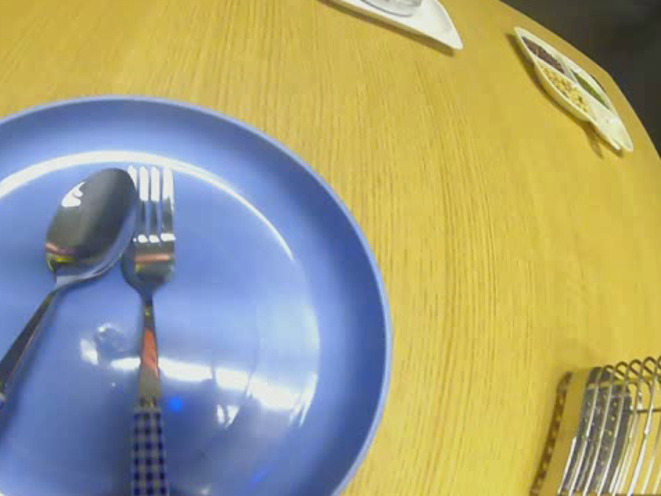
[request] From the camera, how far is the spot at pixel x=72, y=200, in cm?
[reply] 14.6cm
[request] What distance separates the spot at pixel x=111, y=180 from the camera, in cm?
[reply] 15.6cm
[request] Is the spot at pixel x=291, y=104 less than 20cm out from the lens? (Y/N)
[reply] N
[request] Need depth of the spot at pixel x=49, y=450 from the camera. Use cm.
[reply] 12.4cm
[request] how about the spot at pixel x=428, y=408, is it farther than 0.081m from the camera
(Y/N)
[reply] Y
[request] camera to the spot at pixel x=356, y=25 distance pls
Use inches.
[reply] 12.1in
